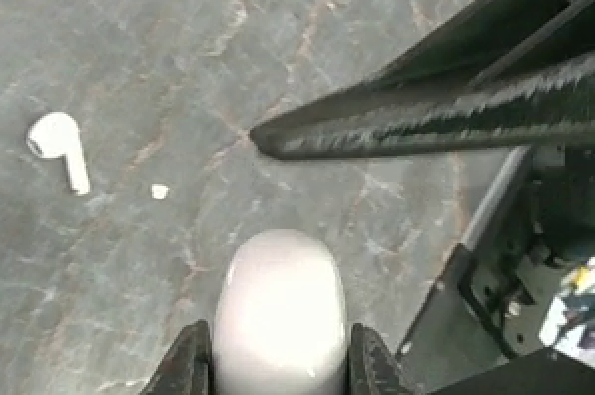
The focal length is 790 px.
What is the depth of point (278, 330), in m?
0.120
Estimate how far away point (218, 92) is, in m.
0.358
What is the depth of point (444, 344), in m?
0.432
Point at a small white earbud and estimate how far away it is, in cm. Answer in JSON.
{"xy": [52, 136], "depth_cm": 29.3}
